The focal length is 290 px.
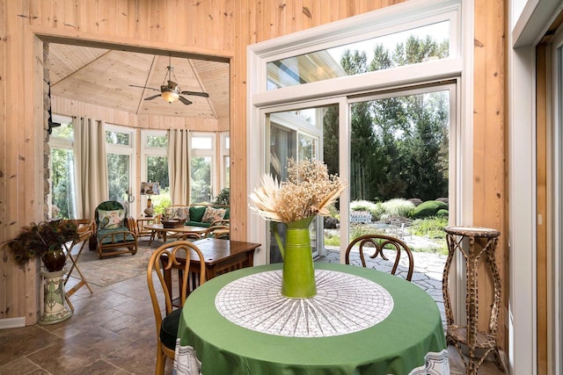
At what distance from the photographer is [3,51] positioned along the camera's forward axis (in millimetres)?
2734

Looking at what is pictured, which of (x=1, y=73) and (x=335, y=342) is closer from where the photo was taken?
(x=335, y=342)

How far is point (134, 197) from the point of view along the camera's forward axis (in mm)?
7773

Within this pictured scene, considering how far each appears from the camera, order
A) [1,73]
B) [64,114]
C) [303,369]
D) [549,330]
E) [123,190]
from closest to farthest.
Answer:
1. [303,369]
2. [549,330]
3. [1,73]
4. [64,114]
5. [123,190]

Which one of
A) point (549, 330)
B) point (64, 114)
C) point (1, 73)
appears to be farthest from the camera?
point (64, 114)

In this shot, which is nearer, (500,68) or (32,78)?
(500,68)

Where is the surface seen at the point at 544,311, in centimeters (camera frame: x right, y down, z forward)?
(160, 75, 176)

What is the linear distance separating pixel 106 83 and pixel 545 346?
319 inches

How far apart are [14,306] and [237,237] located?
2.18m

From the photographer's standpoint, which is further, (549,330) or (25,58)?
(25,58)

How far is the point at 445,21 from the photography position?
93.1 inches

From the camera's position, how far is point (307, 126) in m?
2.98

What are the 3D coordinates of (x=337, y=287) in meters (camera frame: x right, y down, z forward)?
(0.28, 0.51, 1.46)

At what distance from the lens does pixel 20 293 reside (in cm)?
275

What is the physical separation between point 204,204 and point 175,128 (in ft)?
7.44

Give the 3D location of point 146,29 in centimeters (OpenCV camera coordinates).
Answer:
(-144, -168, 307)

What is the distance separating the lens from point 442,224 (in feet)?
8.00

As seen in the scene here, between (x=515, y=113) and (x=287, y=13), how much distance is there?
7.33ft

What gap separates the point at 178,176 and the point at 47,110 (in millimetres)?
4882

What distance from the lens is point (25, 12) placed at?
110 inches

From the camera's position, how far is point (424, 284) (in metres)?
2.62

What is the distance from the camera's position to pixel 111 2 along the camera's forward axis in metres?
2.99

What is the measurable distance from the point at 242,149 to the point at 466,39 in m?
2.20
